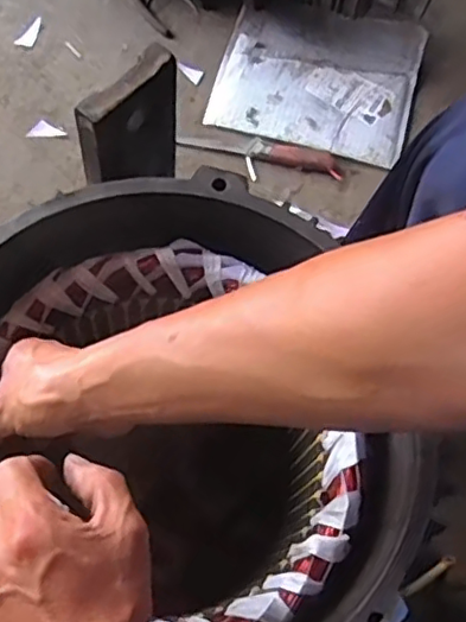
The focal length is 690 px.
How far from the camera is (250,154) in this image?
3.428 feet

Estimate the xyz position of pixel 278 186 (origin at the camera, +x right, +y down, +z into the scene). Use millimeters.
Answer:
(62, -177, 1035)

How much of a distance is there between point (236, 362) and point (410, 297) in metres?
0.10

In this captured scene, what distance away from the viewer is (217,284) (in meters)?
0.54

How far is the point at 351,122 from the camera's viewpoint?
1065mm

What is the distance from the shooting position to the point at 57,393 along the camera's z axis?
0.41m

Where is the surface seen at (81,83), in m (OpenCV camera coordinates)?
(-0.235, -0.343, 1.068)

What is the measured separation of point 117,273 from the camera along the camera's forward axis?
0.54 metres

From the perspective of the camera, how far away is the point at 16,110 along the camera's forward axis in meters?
1.04

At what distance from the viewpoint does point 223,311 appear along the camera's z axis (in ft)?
1.22

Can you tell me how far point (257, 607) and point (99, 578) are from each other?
0.516 ft

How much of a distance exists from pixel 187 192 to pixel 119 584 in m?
0.29

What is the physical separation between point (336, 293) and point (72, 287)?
0.26 metres

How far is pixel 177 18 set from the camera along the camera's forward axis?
44.75 inches

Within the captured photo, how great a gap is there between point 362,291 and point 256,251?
0.721 feet

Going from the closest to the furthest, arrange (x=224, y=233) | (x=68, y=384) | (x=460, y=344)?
(x=460, y=344) < (x=68, y=384) < (x=224, y=233)

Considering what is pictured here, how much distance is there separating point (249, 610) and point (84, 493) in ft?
0.52

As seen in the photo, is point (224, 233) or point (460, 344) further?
point (224, 233)

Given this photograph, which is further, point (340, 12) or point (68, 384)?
point (340, 12)

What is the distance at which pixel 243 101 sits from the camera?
41.80 inches

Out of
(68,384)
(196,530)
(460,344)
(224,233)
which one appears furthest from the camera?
(196,530)

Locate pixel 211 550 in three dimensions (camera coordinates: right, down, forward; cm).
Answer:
(-2.8, 29.5, 82.5)
